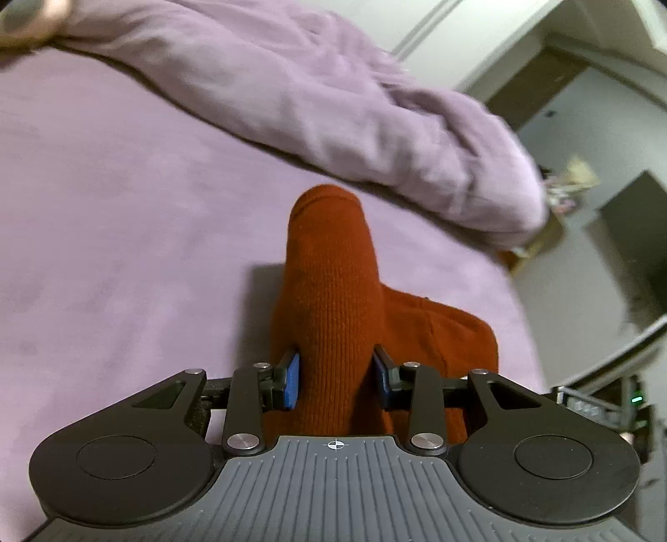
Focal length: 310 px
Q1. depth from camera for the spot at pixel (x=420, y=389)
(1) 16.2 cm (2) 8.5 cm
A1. (2)

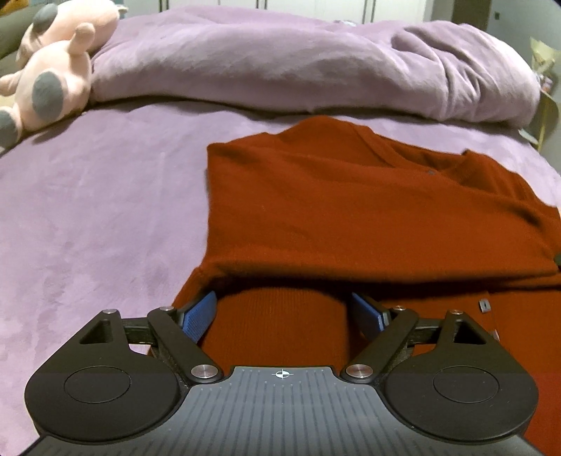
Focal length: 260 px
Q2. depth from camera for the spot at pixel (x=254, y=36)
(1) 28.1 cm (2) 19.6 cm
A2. (1)

